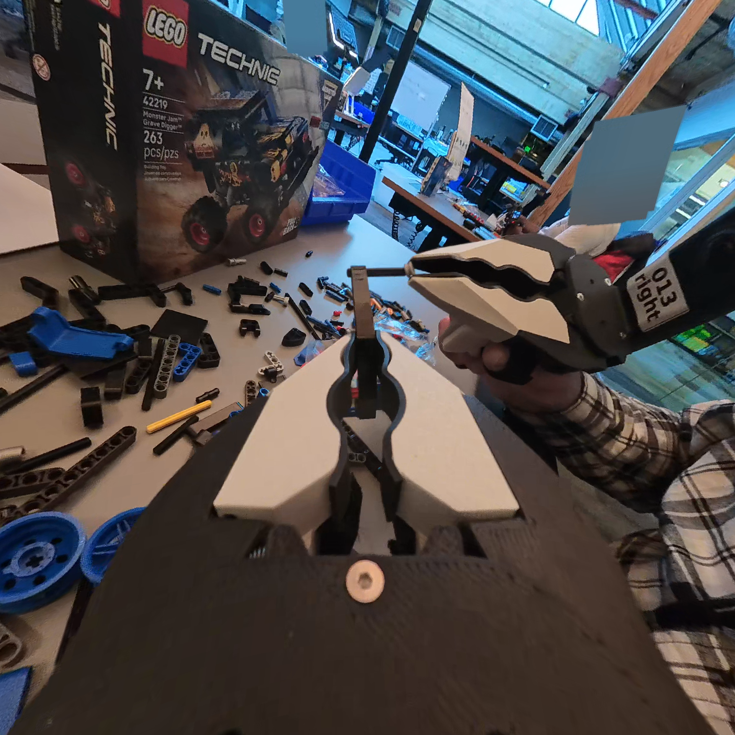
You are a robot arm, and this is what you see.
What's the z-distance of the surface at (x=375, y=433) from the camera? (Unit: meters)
0.263 m
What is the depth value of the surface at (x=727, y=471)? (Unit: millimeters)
251 mm
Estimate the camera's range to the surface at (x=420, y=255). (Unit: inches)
6.4 in
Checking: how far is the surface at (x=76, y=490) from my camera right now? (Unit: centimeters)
15.1 cm
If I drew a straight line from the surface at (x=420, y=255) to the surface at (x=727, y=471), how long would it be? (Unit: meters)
0.314 m
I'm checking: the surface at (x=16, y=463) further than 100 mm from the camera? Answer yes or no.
yes
